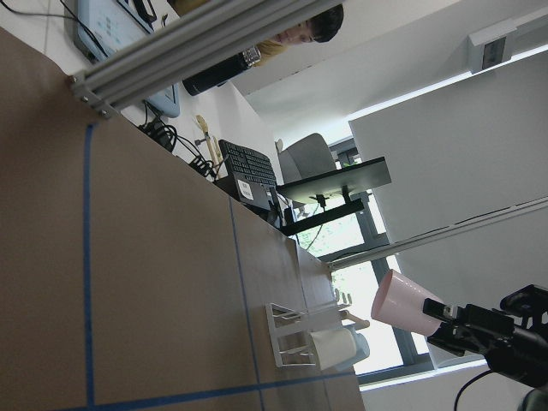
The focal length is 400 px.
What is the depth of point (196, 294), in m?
0.64
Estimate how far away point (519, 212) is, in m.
1.35
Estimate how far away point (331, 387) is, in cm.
111.5
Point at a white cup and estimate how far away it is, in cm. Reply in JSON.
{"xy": [398, 301], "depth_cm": 61.8}
